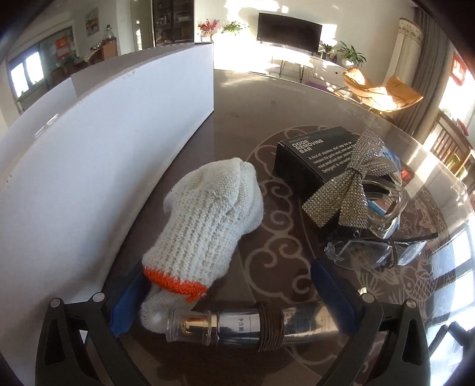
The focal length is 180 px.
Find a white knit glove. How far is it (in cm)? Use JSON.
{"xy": [215, 205], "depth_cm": 9.5}
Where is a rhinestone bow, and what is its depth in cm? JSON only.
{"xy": [343, 193], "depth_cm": 10.4}
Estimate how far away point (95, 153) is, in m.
0.08
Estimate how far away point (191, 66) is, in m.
0.14
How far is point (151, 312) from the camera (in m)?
0.08
